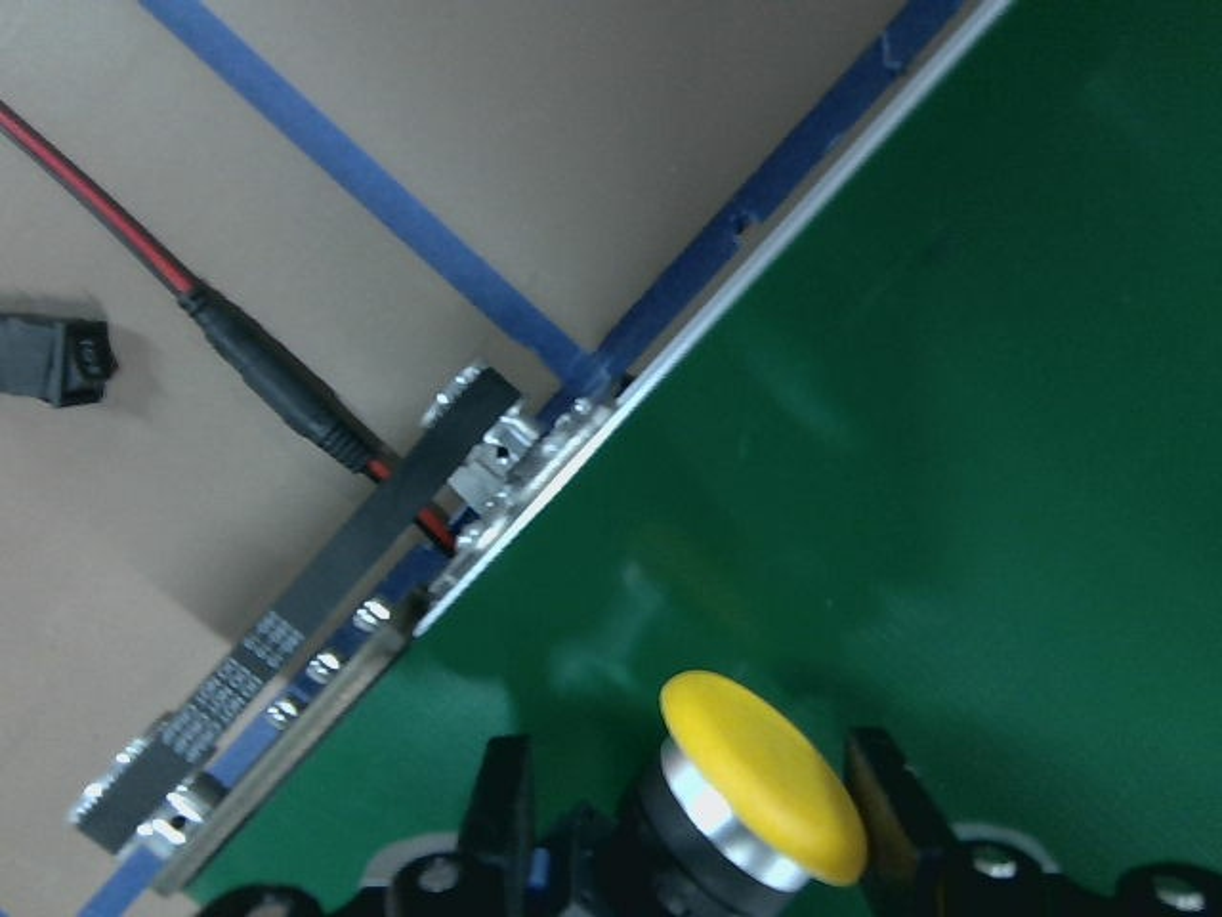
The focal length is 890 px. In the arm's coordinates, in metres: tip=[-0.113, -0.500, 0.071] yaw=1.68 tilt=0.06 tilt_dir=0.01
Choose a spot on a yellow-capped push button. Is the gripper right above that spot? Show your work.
Yellow-capped push button: pixel (753, 755)
Going straight down, the gripper lands at: (685, 779)
Error right in the picture: about 0.010 m
Error up in the picture: about 0.015 m
Picture right, in the arm's axes = (cos(yaw), sin(yaw)) = (cos(1.68), sin(1.68)) = (-0.109, 0.994)
Picture up, in the arm's axes = (-sin(yaw), cos(yaw)) = (-0.994, -0.109)
Move = error right * picture right + error up * picture up = 0.010 * (-0.109, 0.994) + 0.015 * (-0.994, -0.109) = (-0.016, 0.008) m
Goal = tip + move = (-0.113, -0.500) + (-0.016, 0.008) = (-0.129, -0.492) m
Length of the move = sqrt((-0.016)^2 + 0.008^2) = 0.018 m
Lined up (within 0.02 m)? 0.018 < 0.02, so yes
